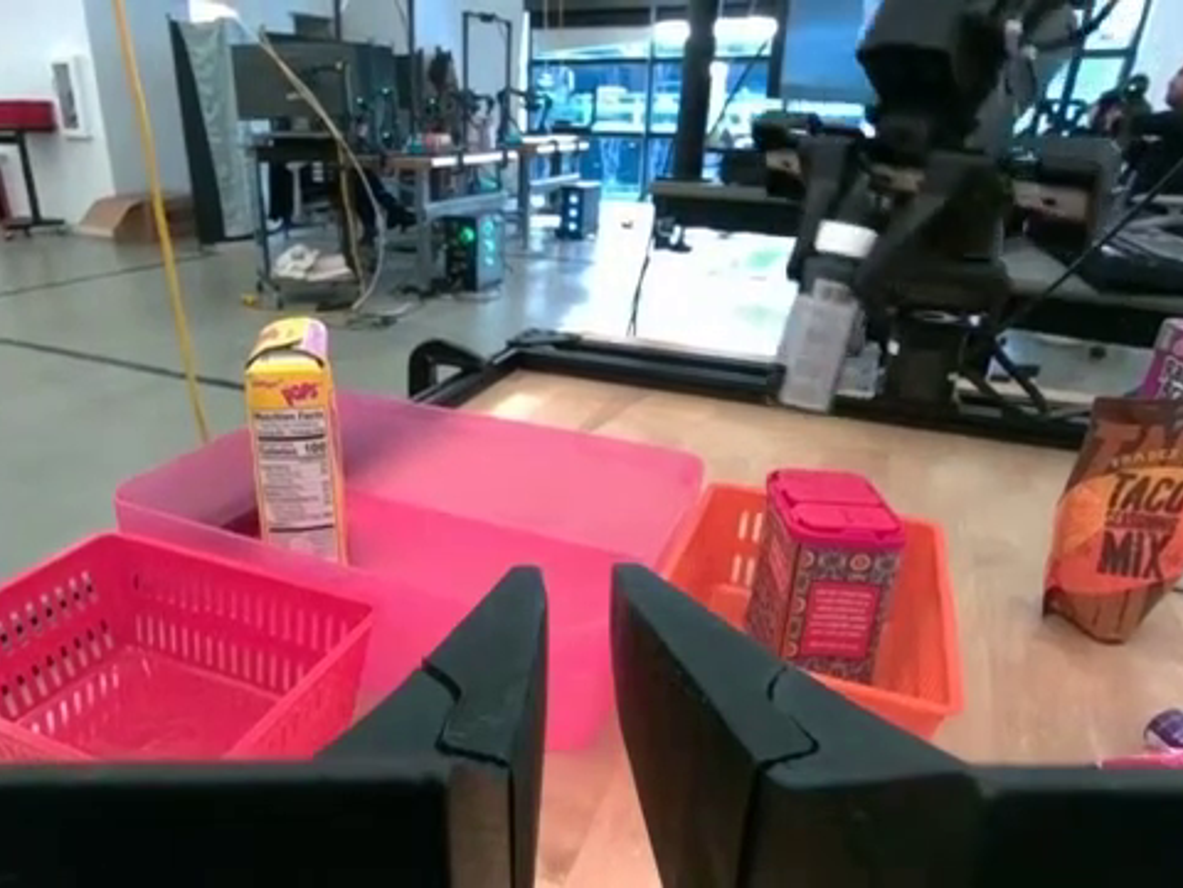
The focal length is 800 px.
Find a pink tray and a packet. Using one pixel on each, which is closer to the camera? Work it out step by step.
Pink tray: at (486, 494), depth ≈ 51.2 cm
Packet: at (1144, 501), depth ≈ 36.2 cm
Depths: 36.2 < 51.2
Answer: packet
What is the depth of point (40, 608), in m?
0.334
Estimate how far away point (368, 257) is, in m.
4.807
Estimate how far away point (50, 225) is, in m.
5.972
